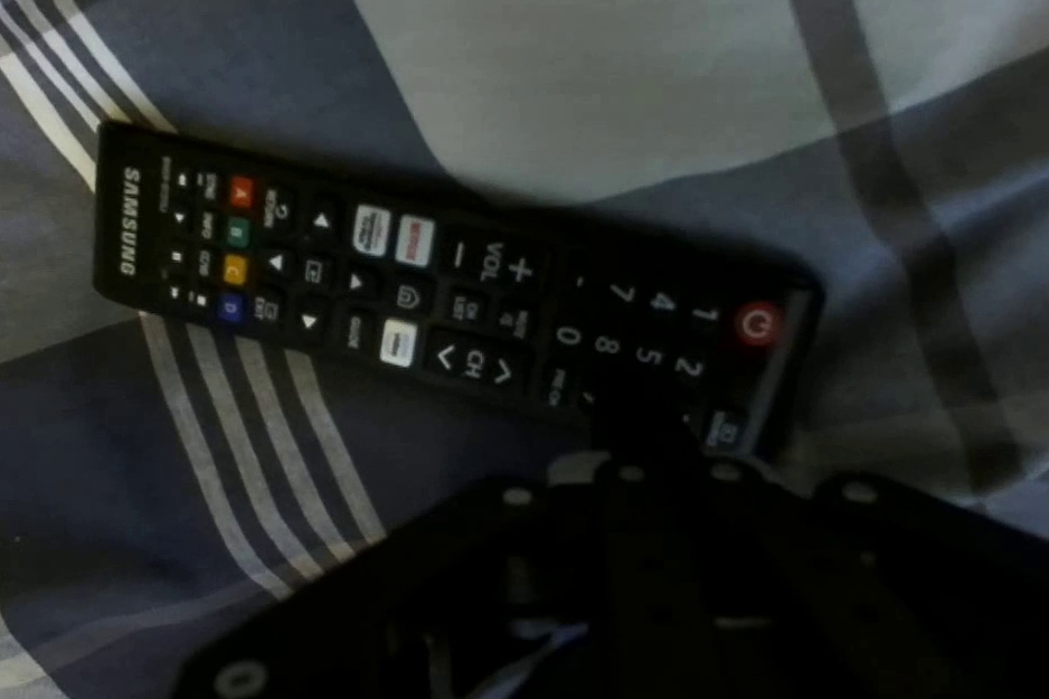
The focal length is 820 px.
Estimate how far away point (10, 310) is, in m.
0.209
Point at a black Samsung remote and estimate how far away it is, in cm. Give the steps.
Position in the image: (507, 305)
Edges: (97, 218), (795, 368)
Span in the image = √((795 - 97)² + (368 - 218)²) = 714 px
Physical span ≈ 16.1 cm
Depth = focal length × physical span / span in the image = 820 × 16.1 / 714 = 18.5 cm
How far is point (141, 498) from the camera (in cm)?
20.7
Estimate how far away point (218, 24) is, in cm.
17.2
